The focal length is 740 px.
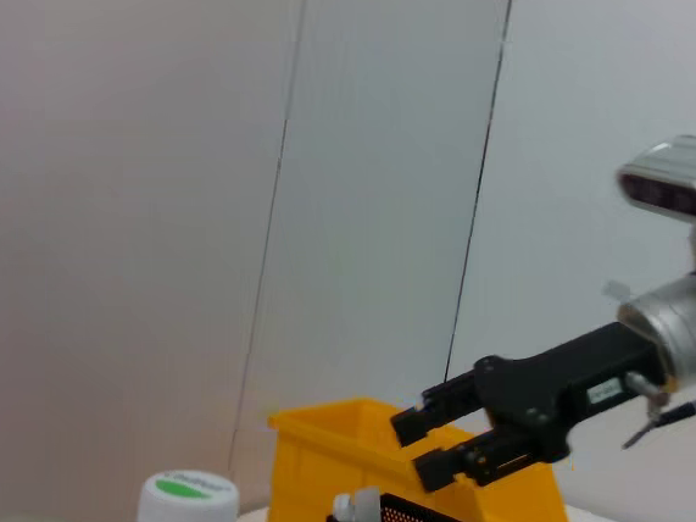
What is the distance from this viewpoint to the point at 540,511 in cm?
58.9

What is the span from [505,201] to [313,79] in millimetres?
379

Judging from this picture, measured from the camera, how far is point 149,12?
1.725 ft

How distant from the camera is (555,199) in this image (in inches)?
36.70

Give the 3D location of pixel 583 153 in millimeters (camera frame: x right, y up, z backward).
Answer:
(289, 133, -918)

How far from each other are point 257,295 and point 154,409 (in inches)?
5.34

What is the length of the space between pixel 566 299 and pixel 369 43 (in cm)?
40.0

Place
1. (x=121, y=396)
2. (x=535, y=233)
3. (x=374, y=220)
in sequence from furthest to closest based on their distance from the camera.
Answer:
(x=535, y=233) > (x=374, y=220) > (x=121, y=396)

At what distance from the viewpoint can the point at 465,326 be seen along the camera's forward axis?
985 millimetres

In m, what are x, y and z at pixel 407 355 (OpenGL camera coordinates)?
(0.073, -0.115, -0.903)

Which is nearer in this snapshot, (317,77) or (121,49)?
(121,49)

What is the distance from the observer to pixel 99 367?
0.536 metres

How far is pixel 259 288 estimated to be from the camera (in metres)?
0.663

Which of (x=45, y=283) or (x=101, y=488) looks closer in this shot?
(x=45, y=283)

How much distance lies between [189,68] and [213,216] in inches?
4.60

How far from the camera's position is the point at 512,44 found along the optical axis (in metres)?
0.977

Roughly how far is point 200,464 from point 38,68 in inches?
13.69

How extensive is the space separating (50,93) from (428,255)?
1.736 feet

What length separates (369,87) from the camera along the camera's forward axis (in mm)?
756

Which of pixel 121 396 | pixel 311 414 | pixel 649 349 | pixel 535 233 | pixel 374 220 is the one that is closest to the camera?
pixel 649 349

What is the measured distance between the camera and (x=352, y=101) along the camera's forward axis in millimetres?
736

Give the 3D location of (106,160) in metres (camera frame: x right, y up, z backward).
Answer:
(-0.166, 0.069, -0.514)

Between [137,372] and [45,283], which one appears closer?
[45,283]
